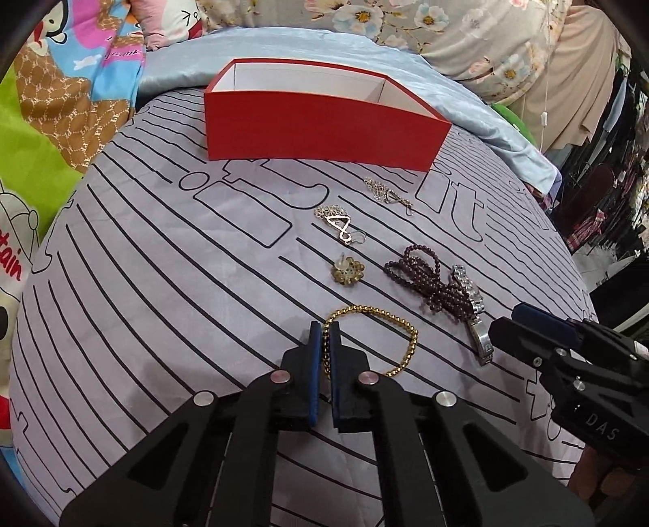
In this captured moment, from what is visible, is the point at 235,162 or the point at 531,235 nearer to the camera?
the point at 235,162

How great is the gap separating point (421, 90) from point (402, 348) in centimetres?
53.9

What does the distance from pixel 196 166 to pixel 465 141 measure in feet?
1.43

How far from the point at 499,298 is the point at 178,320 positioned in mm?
236

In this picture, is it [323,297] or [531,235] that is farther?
[531,235]

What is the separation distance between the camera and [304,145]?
204 millimetres

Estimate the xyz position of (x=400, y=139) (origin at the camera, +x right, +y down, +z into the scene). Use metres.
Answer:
(0.074, -0.120, 0.212)

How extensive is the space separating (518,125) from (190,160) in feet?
4.20

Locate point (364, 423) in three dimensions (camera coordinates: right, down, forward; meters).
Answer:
(0.012, 0.050, 0.065)

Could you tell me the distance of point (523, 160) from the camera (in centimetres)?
46.6

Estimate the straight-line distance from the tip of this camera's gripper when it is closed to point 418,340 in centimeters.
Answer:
6.0

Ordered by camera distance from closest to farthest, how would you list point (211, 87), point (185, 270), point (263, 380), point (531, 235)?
point (263, 380) → point (185, 270) → point (211, 87) → point (531, 235)

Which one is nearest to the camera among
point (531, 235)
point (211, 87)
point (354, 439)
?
point (354, 439)

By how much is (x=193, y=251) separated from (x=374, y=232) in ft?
0.42

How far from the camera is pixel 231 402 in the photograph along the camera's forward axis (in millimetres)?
71

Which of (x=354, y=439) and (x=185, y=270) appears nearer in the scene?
(x=354, y=439)

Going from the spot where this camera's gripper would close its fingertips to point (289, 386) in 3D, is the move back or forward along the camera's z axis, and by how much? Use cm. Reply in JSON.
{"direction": "back", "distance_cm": 5.5}

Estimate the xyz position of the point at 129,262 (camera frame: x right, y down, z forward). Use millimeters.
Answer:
(-126, 0, 125)

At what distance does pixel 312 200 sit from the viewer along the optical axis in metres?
0.19

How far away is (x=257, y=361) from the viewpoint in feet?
0.38

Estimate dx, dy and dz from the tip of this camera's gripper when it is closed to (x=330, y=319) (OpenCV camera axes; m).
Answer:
(0.004, -0.004, 0.006)

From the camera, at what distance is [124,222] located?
0.14 metres

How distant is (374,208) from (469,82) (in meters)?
1.31

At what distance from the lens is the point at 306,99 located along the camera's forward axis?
0.17 meters

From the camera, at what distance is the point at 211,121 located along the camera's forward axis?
0.16 m

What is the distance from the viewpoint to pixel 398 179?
0.750 ft

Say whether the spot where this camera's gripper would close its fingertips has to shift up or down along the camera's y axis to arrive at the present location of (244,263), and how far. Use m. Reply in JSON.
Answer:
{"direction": "up", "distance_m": 0.035}
